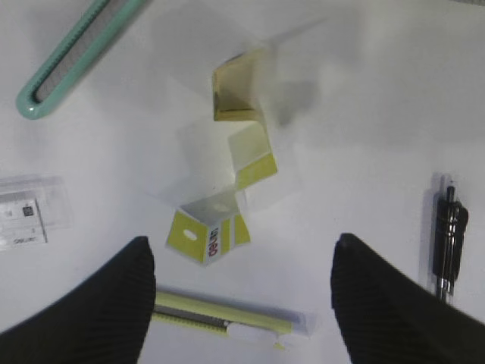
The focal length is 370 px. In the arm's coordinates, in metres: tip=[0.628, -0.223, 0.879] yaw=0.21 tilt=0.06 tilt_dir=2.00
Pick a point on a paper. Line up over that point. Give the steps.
Paper: pixel (236, 159)
Going straight down, the gripper lands at: (239, 181)
Gap right in the picture ≈ -0.002 m
Gap up in the picture ≈ 0.000 m
Picture right, in the arm's axes = (cos(yaw), sin(yaw)) = (cos(0.21), sin(0.21)) = (0.978, 0.208)
Picture up, in the arm's axes = (-sin(yaw), cos(yaw)) = (-0.208, 0.978)
Move = gap right × picture right + gap up × picture up = -0.002 × (0.978, 0.208) + 0.000 × (-0.208, 0.978) = (-0.002, 0.000) m
New position = tip + move = (0.628, -0.223) + (-0.002, 0.000) = (0.626, -0.223) m
Distance to move = √((-0.002)² + 0.000²) = 0.002 m
Lined up before moving (within 0.02 m)? 0.002 < 0.02, so yes
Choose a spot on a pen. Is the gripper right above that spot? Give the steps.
Pen: pixel (447, 236)
Going straight down, the gripper lands at: (239, 181)
Gap right in the picture ≈ 0.112 m
Gap up in the picture ≈ -0.038 m
Picture right, in the arm's axes = (cos(yaw), sin(yaw)) = (cos(0.21), sin(0.21)) = (0.978, 0.208)
Picture up, in the arm's axes = (-sin(yaw), cos(yaw)) = (-0.208, 0.978)
Move = gap right × picture right + gap up × picture up = 0.112 × (0.978, 0.208) + (-0.038) × (-0.208, 0.978) = (0.117, -0.014) m
New position = tip + move = (0.628, -0.223) + (0.117, -0.014) = (0.745, -0.237) m
Distance to move = √(0.117² + (-0.014)²) = 0.118 m
Lined up (within 0.02 m)? 0.118 ≥ 0.02, so no
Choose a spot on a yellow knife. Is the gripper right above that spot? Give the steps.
Yellow knife: pixel (228, 319)
Going straight down, the gripper lands at: (239, 181)
Gap right in the picture ≈ -0.006 m
Gap up in the picture ≈ -0.089 m
Picture right, in the arm's axes = (cos(yaw), sin(yaw)) = (cos(0.21), sin(0.21)) = (0.978, 0.208)
Picture up, in the arm's axes = (-sin(yaw), cos(yaw)) = (-0.208, 0.978)
Move = gap right × picture right + gap up × picture up = -0.006 × (0.978, 0.208) + (-0.089) × (-0.208, 0.978) = (0.013, -0.088) m
New position = tip + move = (0.628, -0.223) + (0.013, -0.088) = (0.641, -0.311) m
Distance to move = √(0.013² + (-0.088)²) = 0.089 m
Lined up (within 0.02 m)? 0.089 ≥ 0.02, so no
